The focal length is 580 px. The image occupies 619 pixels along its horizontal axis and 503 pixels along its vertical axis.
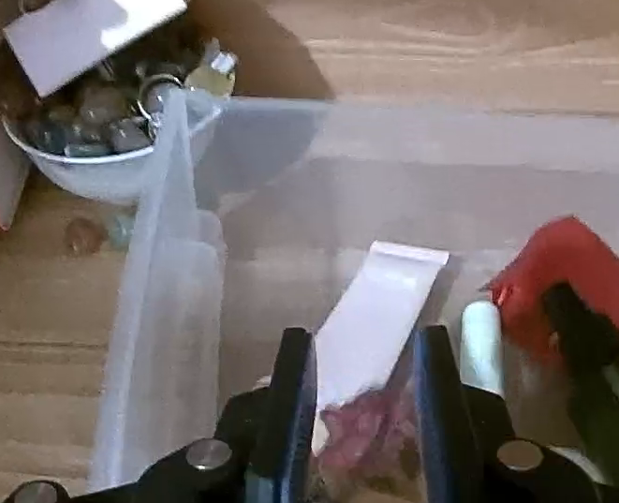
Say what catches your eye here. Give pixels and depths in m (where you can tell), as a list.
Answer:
- clear plastic bin (169, 270)
- white tube (385, 308): 0.215 m
- small white box (99, 17): 0.200 m

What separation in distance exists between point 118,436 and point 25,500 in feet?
0.137

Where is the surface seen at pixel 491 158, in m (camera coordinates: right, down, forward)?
(0.072, -0.037, 0.219)

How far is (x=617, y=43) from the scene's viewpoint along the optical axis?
31.0 centimetres

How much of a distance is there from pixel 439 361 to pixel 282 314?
0.434 ft

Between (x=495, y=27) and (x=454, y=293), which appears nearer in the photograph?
(x=454, y=293)

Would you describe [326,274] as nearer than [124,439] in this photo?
No

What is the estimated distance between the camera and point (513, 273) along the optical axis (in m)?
0.221

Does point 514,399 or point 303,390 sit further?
point 514,399

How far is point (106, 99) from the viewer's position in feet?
0.708

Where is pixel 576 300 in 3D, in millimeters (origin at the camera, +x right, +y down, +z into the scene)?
(94, 19, 189)

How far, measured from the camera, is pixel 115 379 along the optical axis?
4.85 inches

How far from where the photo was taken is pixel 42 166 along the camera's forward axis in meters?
0.221

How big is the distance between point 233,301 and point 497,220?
4.73 inches

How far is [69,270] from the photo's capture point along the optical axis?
241mm

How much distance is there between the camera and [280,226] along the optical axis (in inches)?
9.67

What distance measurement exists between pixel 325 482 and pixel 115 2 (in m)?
0.183

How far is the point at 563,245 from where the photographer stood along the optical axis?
223mm
